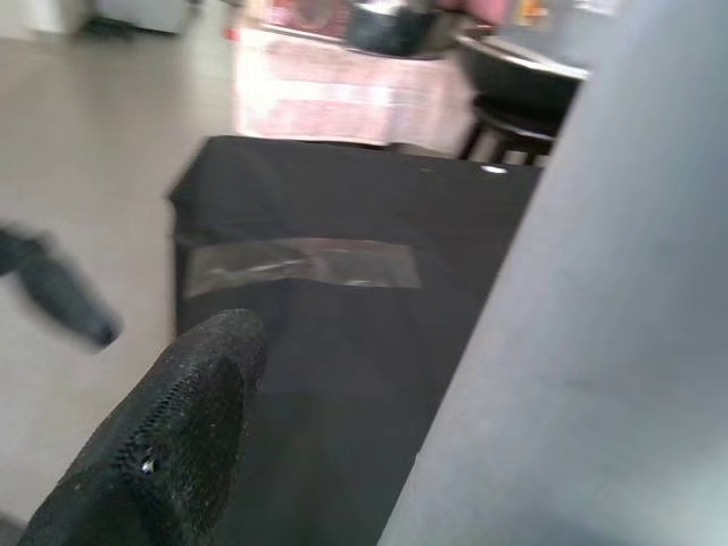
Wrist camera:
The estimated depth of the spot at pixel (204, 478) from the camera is 7 centimeters.
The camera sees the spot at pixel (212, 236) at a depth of 38 centimeters.
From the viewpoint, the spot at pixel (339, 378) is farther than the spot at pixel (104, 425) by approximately 21 centimeters.
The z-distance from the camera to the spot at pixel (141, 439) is 6 centimeters.
